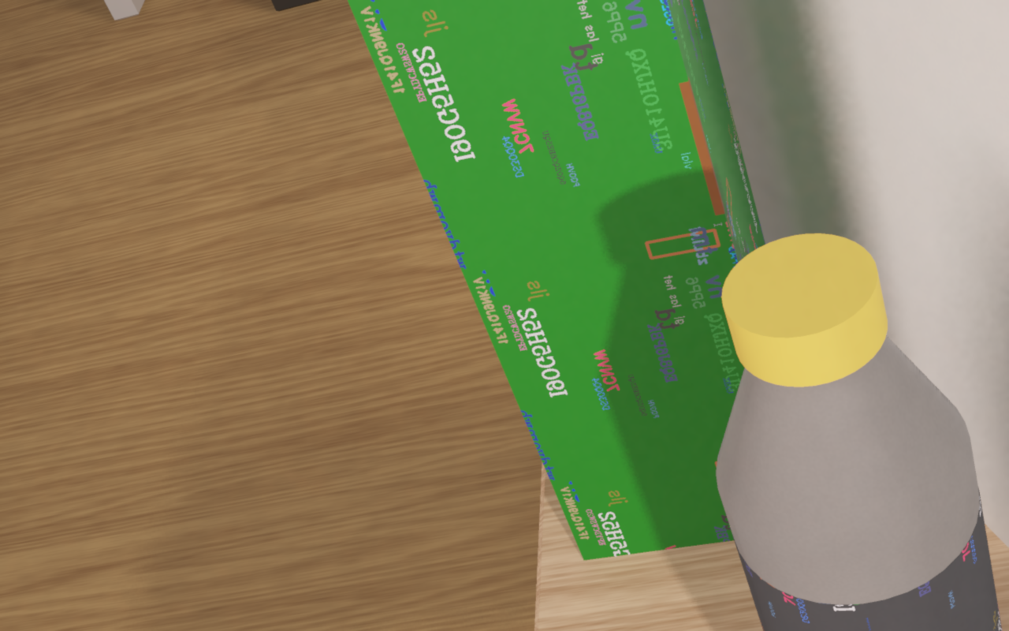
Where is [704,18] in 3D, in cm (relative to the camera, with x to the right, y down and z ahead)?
(5.4, -8.0, 41.4)

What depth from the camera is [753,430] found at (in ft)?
1.012

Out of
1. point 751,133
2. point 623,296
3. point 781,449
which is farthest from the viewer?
point 751,133

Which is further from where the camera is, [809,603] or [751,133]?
[751,133]

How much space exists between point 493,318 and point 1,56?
247.7 centimetres

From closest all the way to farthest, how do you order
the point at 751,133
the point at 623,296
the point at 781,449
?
the point at 781,449 → the point at 623,296 → the point at 751,133

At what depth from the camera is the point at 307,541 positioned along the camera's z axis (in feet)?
5.056

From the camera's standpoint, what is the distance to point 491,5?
1.140 ft

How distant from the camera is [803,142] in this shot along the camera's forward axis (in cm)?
42.9

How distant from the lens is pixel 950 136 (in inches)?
13.41

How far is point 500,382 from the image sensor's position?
1.632 meters

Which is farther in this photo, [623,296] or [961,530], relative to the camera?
[623,296]

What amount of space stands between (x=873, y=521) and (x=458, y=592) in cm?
115.3

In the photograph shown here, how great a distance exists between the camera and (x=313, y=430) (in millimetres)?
1668

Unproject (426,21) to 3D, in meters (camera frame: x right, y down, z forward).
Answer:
(-0.018, -0.068, 0.352)

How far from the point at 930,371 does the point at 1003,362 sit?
0.050 m

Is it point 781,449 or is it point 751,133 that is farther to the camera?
point 751,133

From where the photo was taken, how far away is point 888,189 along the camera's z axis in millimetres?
388

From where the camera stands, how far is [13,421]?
1.851 metres

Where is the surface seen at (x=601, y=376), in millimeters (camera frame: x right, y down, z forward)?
(27, 17, 422)

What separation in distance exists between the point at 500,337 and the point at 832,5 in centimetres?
12.3

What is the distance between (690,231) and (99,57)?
232.4 centimetres

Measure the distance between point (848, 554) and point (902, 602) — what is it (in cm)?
2.1
